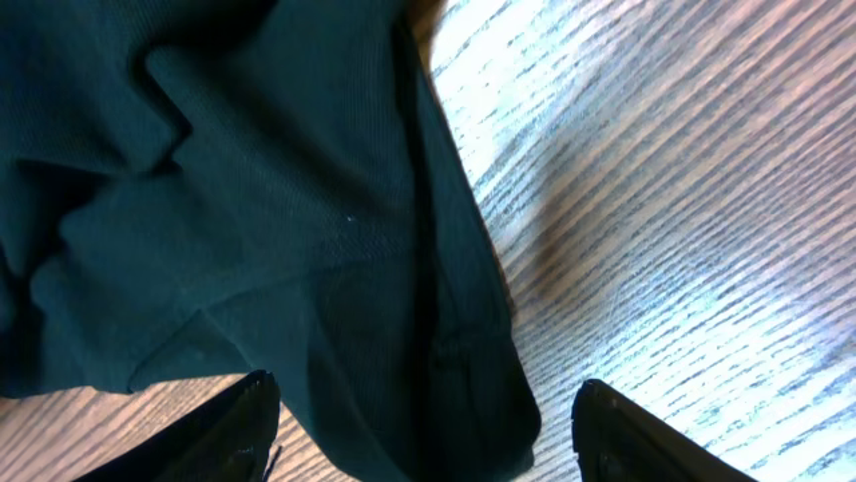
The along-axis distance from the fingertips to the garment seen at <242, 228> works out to 3.7 cm.
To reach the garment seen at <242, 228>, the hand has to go left.
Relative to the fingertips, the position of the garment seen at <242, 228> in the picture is higher.
